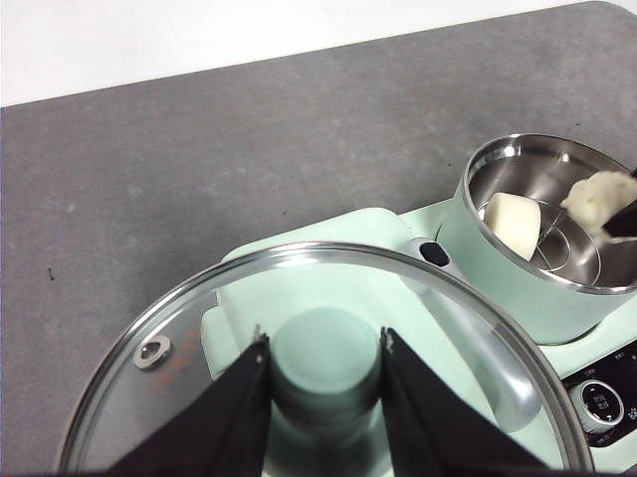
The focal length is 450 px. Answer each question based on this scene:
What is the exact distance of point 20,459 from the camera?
0.331 metres

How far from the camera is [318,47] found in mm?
701

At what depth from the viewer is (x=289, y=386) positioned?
97 mm

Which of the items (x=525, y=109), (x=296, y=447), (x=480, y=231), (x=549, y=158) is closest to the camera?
(x=296, y=447)

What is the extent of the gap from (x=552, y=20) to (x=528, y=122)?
12.90 inches

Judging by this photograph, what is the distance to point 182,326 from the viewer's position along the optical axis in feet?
0.564

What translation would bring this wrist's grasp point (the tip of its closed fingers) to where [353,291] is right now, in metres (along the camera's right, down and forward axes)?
(0.012, -0.005, 0.091)

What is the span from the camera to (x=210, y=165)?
1.746 ft

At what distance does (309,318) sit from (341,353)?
0.041 ft

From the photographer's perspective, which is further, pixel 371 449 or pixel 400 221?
pixel 400 221

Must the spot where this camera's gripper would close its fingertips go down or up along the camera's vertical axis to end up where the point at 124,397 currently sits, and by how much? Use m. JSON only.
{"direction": "down", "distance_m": 0.024}

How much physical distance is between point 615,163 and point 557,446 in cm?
31.9

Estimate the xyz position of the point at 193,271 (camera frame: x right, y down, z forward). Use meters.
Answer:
(-0.129, 0.032, 0.442)

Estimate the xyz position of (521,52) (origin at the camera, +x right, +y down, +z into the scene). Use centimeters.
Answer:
(32.1, -30.9, 74.9)

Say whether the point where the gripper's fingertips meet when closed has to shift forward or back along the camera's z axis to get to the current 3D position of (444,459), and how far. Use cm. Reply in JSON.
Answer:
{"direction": "back", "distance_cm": 5.4}

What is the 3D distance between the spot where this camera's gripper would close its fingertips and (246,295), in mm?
81

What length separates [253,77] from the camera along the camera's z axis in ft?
2.117

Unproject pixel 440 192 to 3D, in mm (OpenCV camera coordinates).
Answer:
(136, -56, 539)

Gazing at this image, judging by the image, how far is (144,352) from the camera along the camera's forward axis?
16.5 cm

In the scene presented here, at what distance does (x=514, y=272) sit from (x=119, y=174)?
1.386 ft

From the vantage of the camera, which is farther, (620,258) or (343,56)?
(343,56)

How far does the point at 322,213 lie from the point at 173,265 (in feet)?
0.547

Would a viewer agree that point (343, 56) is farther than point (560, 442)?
Yes

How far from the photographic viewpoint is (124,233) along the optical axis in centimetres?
46.3

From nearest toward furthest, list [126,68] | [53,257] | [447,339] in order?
1. [447,339]
2. [53,257]
3. [126,68]

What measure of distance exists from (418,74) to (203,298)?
2.001ft

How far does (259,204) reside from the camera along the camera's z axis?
1.650 ft
